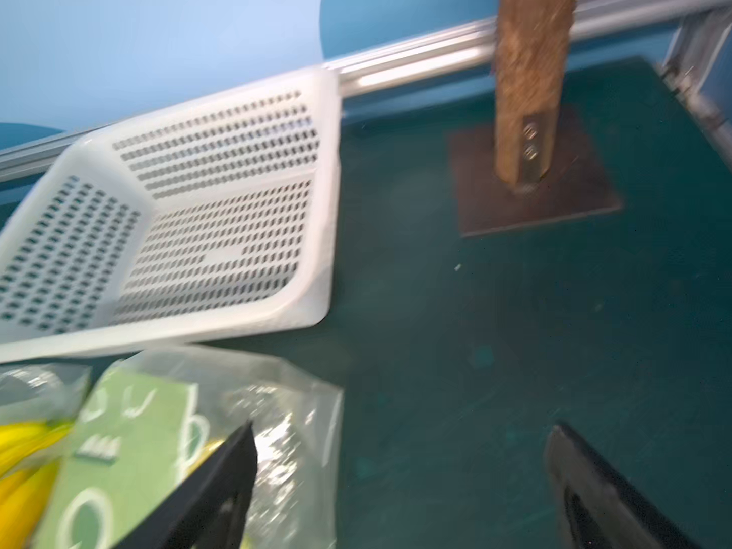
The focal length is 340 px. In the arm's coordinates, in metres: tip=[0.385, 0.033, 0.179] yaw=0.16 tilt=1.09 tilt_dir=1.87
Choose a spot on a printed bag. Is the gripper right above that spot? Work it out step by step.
Printed bag: at (140, 444)
Going straight down, the gripper lands at: (456, 492)
Error right in the picture ≈ -0.192 m
Error up in the picture ≈ 0.021 m
Picture right, in the arm's axes = (cos(yaw), sin(yaw)) = (cos(0.16), sin(0.16)) = (0.987, 0.159)
Picture up, in the arm's axes = (-sin(yaw), cos(yaw)) = (-0.159, 0.987)
Move = error right * picture right + error up * picture up = -0.192 * (0.987, 0.159) + 0.021 * (-0.159, 0.987) = (-0.193, -0.010) m
Goal = tip + move = (0.385, 0.033) + (-0.193, -0.010) = (0.192, 0.023) m
Length of the move = sqrt((-0.193)^2 + (-0.010)^2) = 0.193 m
Lined up (within 0.02 m)? 0.193 >= 0.02, so no
